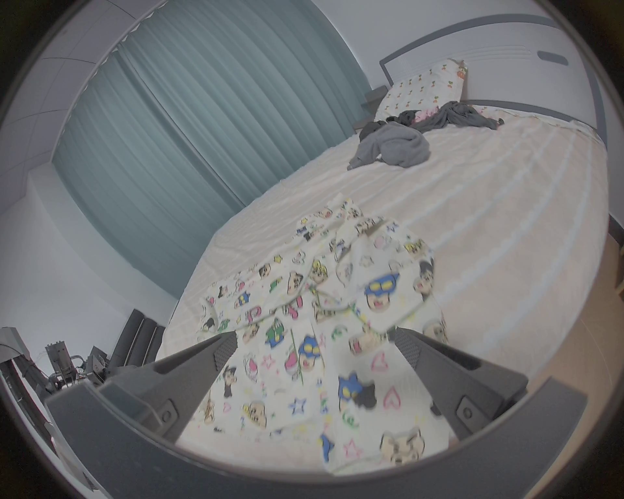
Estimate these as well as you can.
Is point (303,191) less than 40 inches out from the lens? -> Yes.
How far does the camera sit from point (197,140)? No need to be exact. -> Approx. 44 inches.
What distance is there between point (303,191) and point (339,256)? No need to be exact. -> Approx. 20 inches.
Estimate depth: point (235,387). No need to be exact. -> Approx. 9 inches.
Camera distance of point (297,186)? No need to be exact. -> Approx. 34 inches.
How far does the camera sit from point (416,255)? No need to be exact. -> Approx. 9 inches.
